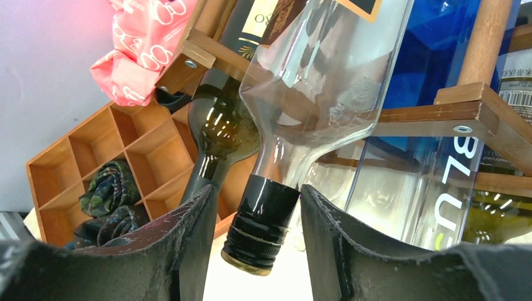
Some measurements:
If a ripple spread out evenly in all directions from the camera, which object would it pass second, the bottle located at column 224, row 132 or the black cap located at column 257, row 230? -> the bottle
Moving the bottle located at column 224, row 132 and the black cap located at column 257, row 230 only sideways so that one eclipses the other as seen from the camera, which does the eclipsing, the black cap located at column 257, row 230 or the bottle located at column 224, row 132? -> the black cap
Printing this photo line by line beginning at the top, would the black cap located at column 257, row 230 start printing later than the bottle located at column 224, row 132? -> yes
